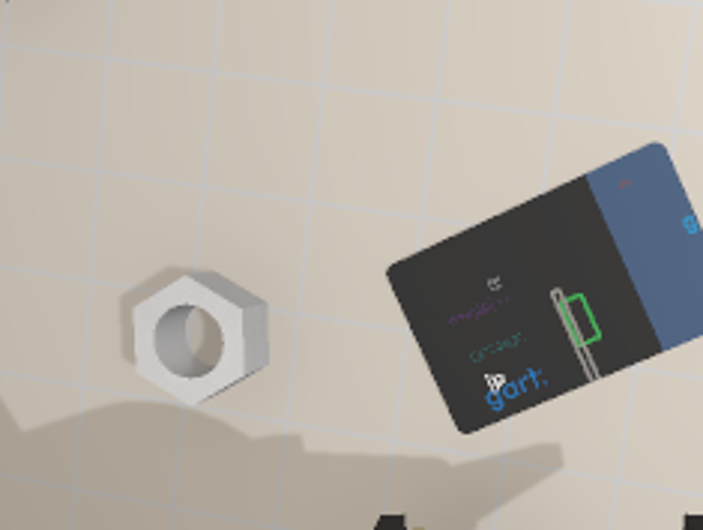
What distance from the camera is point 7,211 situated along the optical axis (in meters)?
0.26

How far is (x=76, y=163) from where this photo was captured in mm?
256

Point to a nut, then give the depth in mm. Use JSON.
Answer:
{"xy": [172, 342], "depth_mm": 242}

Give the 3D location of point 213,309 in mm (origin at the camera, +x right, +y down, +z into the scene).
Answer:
(-36, 13, 227)

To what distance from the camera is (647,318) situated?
206mm

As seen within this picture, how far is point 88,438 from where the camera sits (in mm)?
261

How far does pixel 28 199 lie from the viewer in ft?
0.86

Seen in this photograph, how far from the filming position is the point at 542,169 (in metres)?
0.21

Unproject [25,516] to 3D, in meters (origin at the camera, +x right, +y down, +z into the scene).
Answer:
(-0.101, 0.080, 0.270)

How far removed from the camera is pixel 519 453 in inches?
8.66

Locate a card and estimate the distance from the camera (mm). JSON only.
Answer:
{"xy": [563, 288], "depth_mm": 212}

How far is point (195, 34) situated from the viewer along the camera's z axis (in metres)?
0.24
